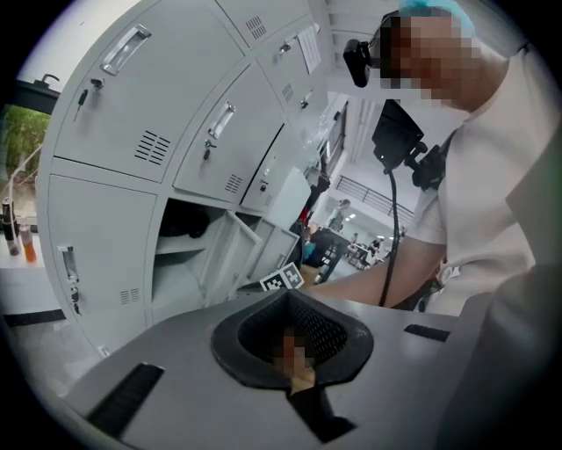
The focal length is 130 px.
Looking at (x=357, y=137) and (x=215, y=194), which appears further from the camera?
(x=357, y=137)

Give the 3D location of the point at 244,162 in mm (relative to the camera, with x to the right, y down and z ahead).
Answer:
(-147, -232, 456)

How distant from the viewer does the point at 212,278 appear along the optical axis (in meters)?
0.563

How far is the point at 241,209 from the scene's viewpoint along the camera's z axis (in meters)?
0.595

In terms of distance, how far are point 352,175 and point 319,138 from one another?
5.347m

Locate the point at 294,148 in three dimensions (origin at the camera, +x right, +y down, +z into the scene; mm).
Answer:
(60, -433, 699)

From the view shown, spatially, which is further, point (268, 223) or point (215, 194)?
point (268, 223)

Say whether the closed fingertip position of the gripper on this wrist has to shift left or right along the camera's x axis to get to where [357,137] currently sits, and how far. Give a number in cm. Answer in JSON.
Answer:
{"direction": "right", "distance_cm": 286.8}

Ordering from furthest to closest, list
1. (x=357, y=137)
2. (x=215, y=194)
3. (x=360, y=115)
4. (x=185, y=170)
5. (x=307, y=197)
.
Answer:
(x=357, y=137) → (x=360, y=115) → (x=307, y=197) → (x=215, y=194) → (x=185, y=170)

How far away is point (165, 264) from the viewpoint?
0.534 m

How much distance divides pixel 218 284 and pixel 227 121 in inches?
24.70

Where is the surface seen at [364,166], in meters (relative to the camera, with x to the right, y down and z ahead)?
(3.668, -2.643, 5.227)

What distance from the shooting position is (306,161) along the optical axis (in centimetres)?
112.9

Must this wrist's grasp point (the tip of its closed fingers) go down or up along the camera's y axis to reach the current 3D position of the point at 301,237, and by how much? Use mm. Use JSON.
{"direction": "down", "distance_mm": 69}

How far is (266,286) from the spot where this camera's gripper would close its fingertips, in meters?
0.233

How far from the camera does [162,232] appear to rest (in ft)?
1.363

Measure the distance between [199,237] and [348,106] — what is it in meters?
5.082

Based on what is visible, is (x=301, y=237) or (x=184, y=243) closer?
(x=184, y=243)

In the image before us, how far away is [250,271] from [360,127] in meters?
5.633

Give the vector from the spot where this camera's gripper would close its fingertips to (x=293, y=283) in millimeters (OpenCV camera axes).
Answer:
(16, 91, 199)

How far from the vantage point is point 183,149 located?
0.259 meters

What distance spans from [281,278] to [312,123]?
882 millimetres

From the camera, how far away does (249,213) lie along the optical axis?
0.663 meters

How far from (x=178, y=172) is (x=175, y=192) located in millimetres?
57

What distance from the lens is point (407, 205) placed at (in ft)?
14.780

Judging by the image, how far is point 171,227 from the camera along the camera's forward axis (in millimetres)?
438

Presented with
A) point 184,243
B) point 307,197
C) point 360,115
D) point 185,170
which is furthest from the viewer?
point 360,115
